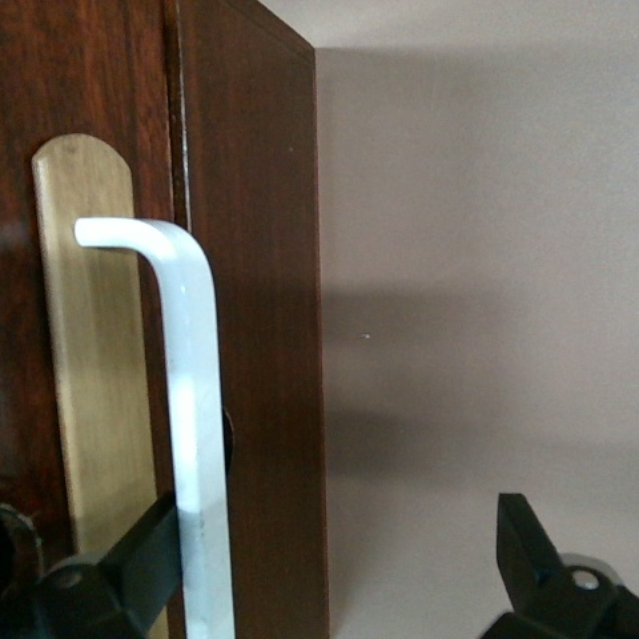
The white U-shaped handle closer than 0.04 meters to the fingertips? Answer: no
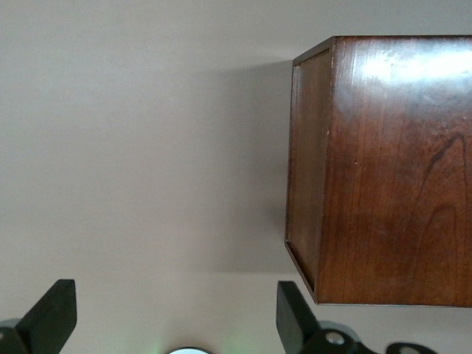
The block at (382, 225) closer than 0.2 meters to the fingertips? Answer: no
